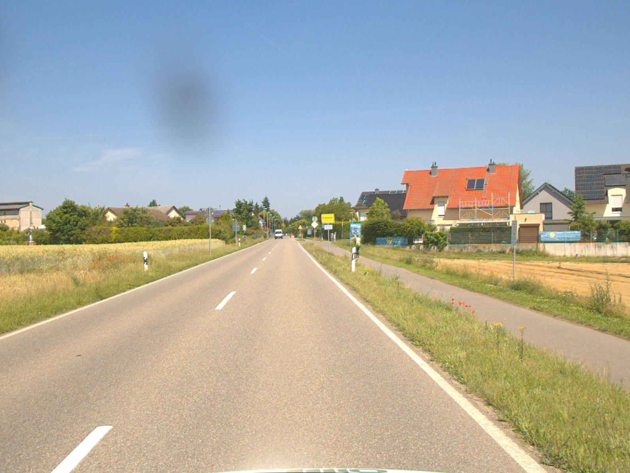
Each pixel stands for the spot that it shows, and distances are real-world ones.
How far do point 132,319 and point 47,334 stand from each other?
1.70 m

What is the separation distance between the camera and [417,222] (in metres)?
74.4

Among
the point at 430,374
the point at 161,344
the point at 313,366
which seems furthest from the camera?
the point at 161,344

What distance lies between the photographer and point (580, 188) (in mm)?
80004

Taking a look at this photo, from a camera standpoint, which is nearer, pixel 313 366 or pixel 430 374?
pixel 430 374

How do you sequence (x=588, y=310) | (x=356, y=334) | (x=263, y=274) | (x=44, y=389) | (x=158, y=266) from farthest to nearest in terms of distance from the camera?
(x=158, y=266) > (x=263, y=274) > (x=588, y=310) > (x=356, y=334) > (x=44, y=389)

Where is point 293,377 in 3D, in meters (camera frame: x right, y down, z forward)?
(-0.23, 1.42, 6.72)

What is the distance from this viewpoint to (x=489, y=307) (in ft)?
55.7

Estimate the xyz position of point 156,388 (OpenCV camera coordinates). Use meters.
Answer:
(-1.55, 1.42, 6.20)

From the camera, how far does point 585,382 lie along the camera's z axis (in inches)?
264

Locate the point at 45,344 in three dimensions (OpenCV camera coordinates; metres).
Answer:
(-3.89, 1.49, 9.13)

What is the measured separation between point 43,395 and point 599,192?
81.5 metres

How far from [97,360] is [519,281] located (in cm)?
1677

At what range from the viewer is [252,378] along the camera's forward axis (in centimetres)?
666

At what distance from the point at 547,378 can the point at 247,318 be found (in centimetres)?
630

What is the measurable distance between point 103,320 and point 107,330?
1.41 meters

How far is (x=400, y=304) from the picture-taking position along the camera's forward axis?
42.2ft

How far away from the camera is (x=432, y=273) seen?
29.7 meters

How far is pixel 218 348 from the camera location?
8499mm

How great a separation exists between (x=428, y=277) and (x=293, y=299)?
46.7 feet

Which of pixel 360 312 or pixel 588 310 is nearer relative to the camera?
pixel 360 312

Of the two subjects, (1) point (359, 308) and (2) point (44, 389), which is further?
(1) point (359, 308)

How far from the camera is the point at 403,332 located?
9836mm
